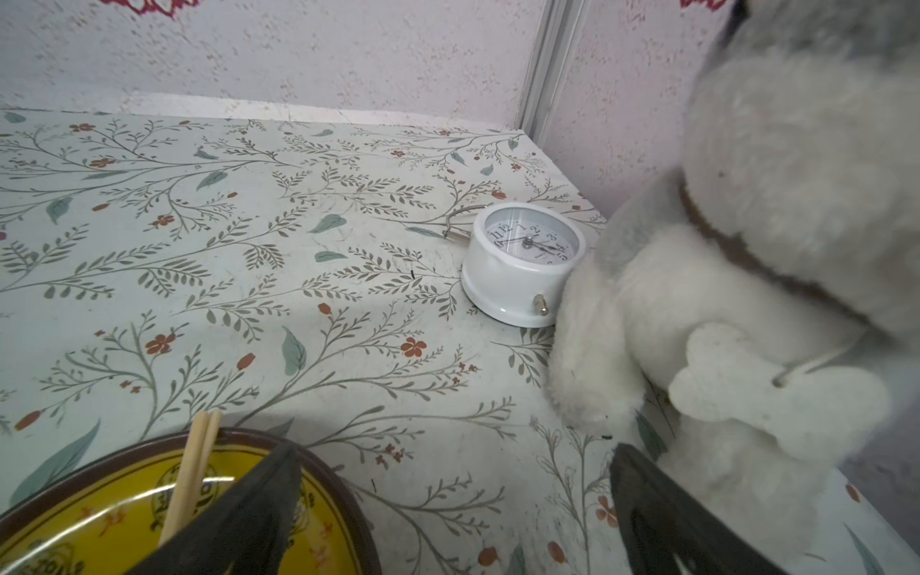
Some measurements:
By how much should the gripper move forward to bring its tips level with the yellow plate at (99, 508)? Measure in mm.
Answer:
9
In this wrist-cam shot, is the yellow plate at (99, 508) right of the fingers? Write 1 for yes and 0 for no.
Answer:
0
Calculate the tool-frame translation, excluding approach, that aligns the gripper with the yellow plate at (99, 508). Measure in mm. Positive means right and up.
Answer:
-136, -38
